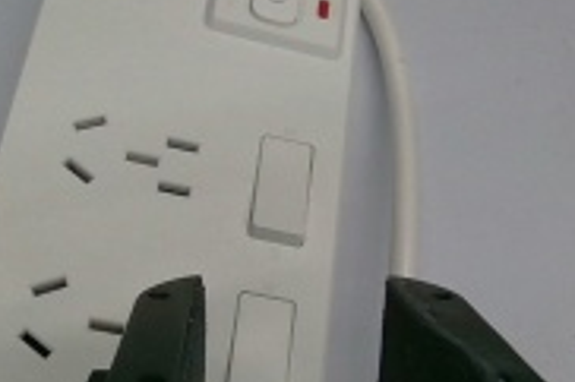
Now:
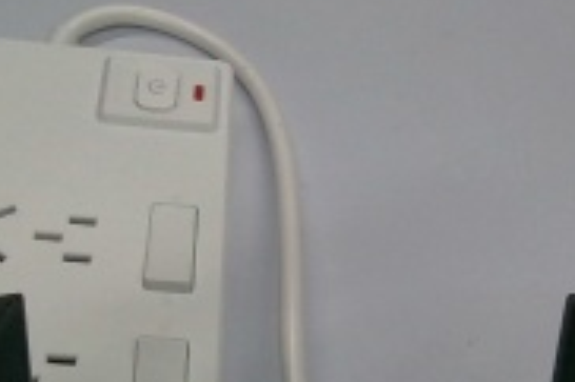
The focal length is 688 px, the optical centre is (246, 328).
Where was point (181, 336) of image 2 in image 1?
[288, 296]
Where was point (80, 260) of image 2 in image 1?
[178, 192]
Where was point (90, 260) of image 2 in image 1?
[188, 193]
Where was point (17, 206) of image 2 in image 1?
[107, 118]
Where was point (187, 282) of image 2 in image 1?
[298, 234]
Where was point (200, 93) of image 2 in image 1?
[325, 9]
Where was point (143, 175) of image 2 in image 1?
[255, 99]
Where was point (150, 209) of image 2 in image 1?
[260, 142]
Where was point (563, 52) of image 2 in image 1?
out of view
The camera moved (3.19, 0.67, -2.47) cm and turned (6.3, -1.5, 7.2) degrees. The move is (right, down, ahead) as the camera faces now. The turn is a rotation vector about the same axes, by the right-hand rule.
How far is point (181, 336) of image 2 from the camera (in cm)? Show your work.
In image 1: (288, 296)
Lens distortion: small
Corrected for the turn = (288, 296) rotated by (-6.3, 1.5, -7.2) degrees = (307, 365)
Parallax in x = 307 − 181 = 126 px
Pixels from centre = 307 − 246 = 61 px
Depth = (focal length × move right − pixels from centre × move ahead) ÷ parallax = (688 × 3.19 − 61 × (-2.47)) ÷ 126 = (2194.72 − (-150.67)) ÷ 126 = 2345.39 ÷ 126 = 18.6 cm
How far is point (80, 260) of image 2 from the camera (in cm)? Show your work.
In image 1: (178, 192)
Lens distortion: small
Corrected for the turn = (178, 192) rotated by (-6.3, 1.5, -7.2) degrees = (185, 278)
Parallax in x = 185 − 80 = 105 px
Pixels from centre = 185 − 246 = -61 px
Depth = (focal length × move right − pixels from centre × move ahead) ÷ parallax = (688 × 3.19 − (-61) × (-2.47)) ÷ 105 = (2194.72 − 150.67) ÷ 105 = 2044.05 ÷ 105 = 19.5 cm
